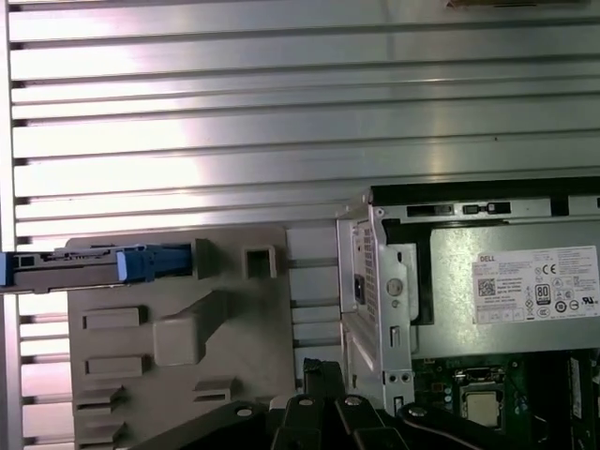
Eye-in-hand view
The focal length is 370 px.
depth to the disk near column 95, row 265 = 21.7cm.
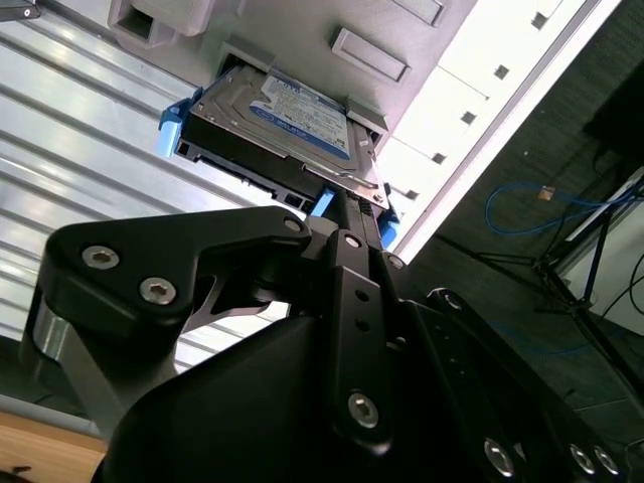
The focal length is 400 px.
depth to the spot at pixel column 43, row 116 = 32.3cm.
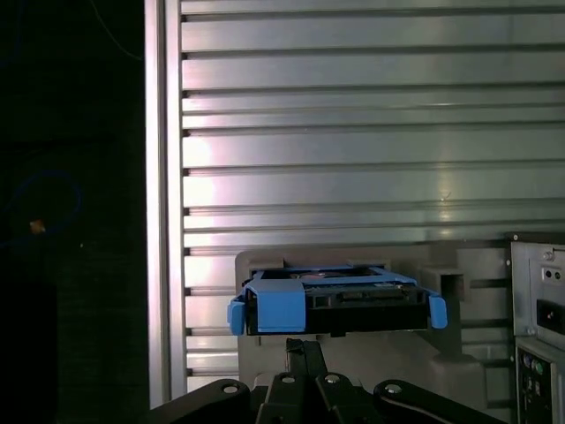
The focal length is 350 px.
depth to the disk near column 335, row 301 = 19.2cm.
